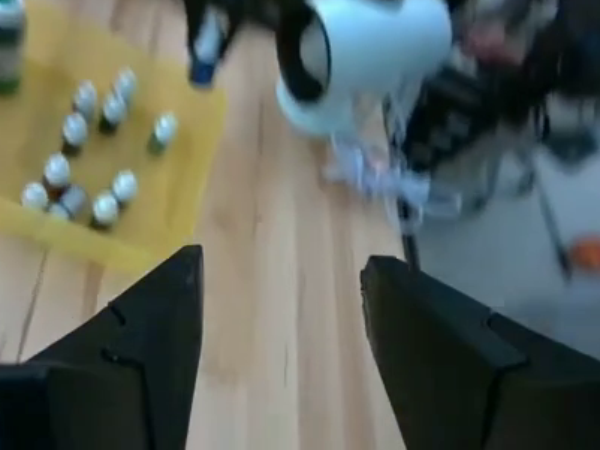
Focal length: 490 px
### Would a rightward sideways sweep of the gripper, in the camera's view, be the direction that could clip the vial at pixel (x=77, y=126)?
no

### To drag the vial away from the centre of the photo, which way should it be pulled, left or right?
left

